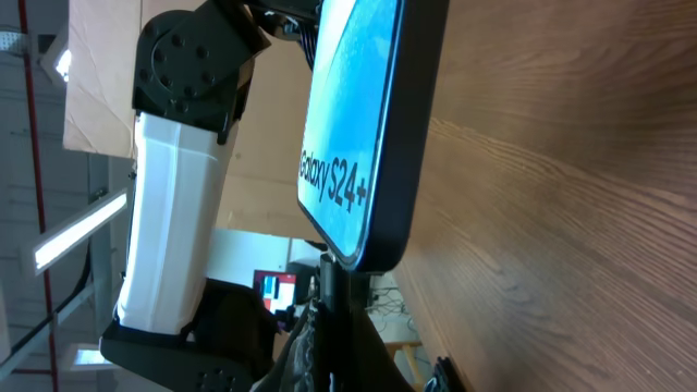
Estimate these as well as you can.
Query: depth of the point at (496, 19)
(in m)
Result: ~0.580m
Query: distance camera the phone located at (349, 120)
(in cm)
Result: ~6.8cm
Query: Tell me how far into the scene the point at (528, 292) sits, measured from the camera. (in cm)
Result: ~42.3cm
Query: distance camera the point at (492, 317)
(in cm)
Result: ~48.8cm
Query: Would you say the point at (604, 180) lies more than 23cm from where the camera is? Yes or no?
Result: Yes
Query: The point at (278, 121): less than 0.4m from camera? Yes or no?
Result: No
